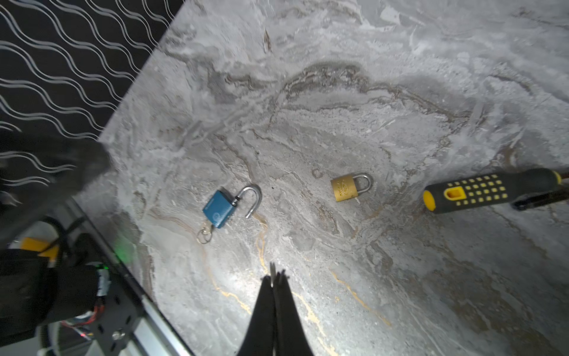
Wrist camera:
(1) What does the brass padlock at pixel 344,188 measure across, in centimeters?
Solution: 2.3 cm.
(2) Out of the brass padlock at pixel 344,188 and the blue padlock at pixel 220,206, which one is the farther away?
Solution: The blue padlock.
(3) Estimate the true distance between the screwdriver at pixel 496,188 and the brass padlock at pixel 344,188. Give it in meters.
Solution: 0.121 m.
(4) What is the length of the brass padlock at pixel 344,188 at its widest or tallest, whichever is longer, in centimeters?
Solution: 4.4 cm.
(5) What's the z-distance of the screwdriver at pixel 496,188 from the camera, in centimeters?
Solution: 16.5 cm.
